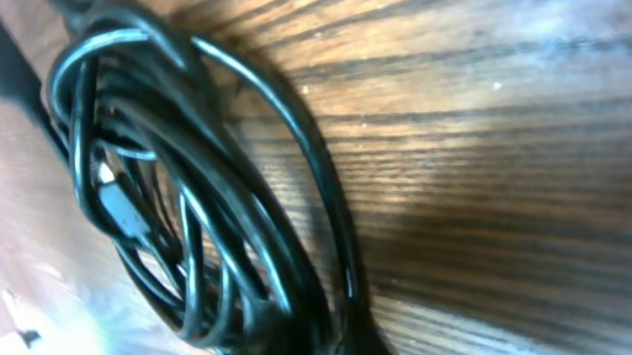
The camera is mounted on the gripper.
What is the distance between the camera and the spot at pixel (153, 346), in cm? 27.0 centimeters
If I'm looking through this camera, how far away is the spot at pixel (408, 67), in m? 0.072 meters
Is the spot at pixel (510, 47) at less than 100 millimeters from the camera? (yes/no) Yes
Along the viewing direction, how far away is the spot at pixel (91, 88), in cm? 11.0 centimeters
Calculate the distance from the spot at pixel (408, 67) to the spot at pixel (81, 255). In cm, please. 29.6 centimeters
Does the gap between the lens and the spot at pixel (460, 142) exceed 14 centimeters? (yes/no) No
